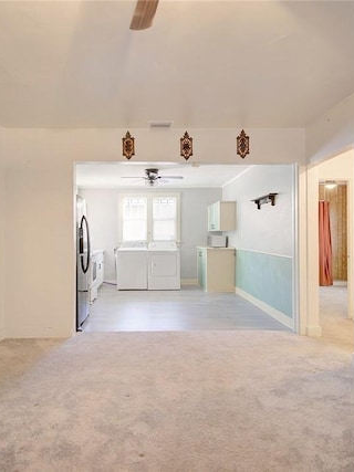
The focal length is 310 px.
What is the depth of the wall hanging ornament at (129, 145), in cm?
342.2
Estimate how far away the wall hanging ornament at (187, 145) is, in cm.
344.5
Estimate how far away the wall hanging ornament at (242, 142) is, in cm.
345.9
